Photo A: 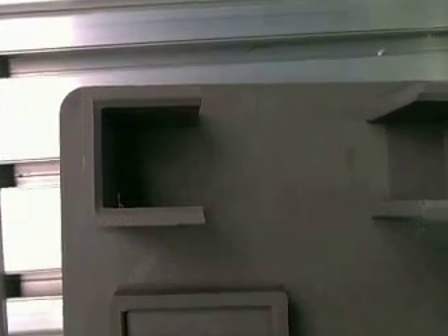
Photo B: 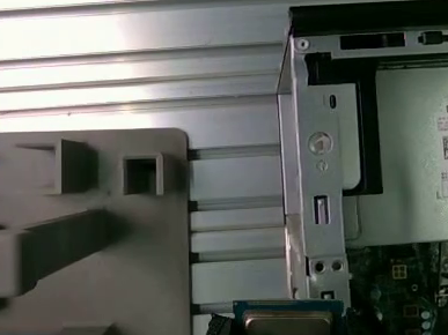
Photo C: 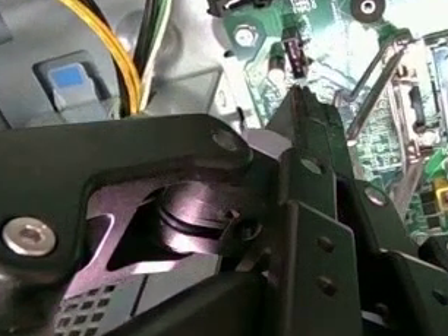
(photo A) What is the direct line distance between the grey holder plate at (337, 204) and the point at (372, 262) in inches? Roughly 0.9 inches.
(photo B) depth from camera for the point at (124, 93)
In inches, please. Roughly 14.4 inches.
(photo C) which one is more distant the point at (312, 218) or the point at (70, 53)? The point at (70, 53).
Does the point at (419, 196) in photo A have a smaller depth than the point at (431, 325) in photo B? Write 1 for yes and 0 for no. 1
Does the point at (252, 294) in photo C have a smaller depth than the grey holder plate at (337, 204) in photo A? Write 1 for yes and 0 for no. 1
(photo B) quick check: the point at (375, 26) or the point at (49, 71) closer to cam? The point at (375, 26).
